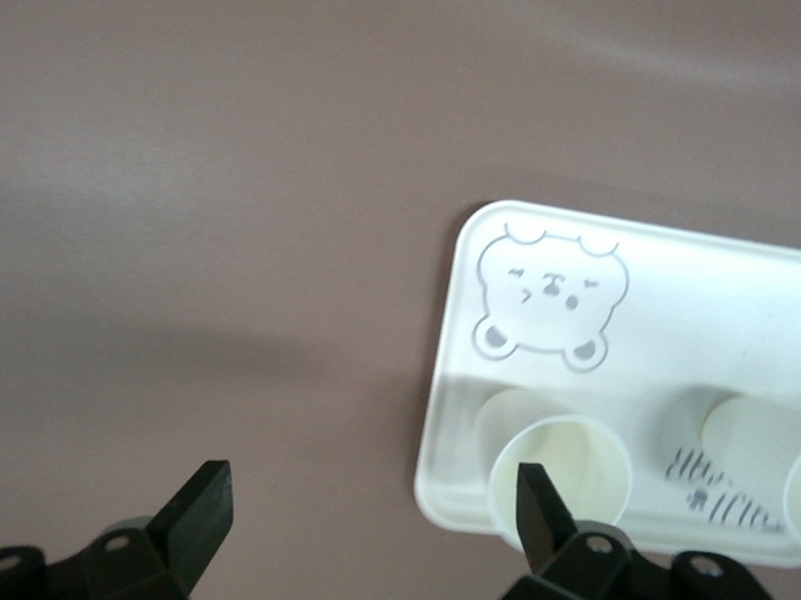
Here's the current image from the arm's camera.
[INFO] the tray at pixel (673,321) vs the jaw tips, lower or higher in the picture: higher
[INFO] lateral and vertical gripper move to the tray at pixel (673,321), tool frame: right: 194 millimetres and up: 36 millimetres
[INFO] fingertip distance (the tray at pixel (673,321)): 261 millimetres
